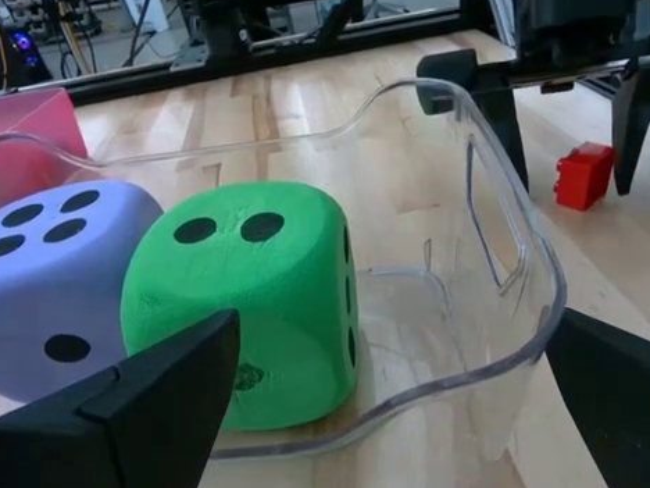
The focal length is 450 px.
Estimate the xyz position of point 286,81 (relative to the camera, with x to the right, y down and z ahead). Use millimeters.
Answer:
(-49, -214, 600)

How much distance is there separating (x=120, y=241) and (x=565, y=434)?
194 millimetres

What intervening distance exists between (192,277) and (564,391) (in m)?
0.113

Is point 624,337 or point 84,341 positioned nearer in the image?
point 624,337

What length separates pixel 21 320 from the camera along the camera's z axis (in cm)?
18.1

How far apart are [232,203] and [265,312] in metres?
0.054

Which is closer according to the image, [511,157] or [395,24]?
[511,157]

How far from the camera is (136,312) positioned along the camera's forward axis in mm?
151

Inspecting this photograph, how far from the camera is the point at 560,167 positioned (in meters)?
0.277

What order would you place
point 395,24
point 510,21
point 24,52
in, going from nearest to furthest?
point 510,21 → point 395,24 → point 24,52

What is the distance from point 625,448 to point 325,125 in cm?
42.4

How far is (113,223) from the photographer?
7.72 inches

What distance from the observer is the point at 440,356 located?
20.4 centimetres

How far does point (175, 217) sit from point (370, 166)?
0.741 feet

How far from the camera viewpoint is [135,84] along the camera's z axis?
66.5 centimetres

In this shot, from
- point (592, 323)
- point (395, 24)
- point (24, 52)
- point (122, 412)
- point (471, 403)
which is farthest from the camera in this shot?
point (24, 52)

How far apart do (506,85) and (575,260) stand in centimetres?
12.3

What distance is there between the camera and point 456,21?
2.152 ft

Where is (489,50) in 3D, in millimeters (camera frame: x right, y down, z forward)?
(213, -250, 570)

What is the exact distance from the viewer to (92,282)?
183 millimetres

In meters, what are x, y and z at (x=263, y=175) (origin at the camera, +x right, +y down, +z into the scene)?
(-0.053, -0.059, 0.399)

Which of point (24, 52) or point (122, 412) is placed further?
point (24, 52)

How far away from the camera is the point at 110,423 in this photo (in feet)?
0.202
